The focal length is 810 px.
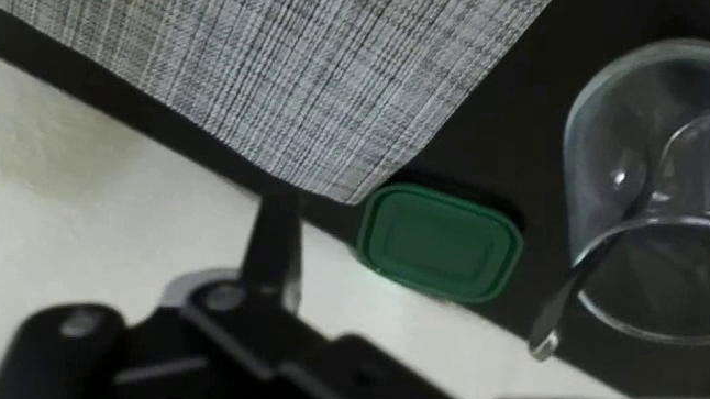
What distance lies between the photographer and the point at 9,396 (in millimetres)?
96

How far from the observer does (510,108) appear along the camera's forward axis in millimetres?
376

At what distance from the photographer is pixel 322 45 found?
0.38 m

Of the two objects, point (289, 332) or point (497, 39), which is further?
point (497, 39)

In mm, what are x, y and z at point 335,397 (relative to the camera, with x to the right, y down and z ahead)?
(-2, 21, 89)

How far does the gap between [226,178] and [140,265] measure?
7.5 centimetres

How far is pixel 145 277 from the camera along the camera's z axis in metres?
0.43

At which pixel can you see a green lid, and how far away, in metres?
(439, 244), 0.459 metres

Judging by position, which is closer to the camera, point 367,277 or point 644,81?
point 644,81

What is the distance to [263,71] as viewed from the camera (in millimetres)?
403

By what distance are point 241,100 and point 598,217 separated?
20.8cm

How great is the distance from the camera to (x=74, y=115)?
458 millimetres

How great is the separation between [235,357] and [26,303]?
329mm

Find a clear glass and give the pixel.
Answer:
(681, 142)

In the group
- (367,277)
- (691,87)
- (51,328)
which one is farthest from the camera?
(367,277)

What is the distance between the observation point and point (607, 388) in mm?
530

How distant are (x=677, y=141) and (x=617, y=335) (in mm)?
201

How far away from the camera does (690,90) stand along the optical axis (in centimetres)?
32.1

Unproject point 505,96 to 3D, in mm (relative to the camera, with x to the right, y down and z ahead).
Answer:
(70, -48, 371)
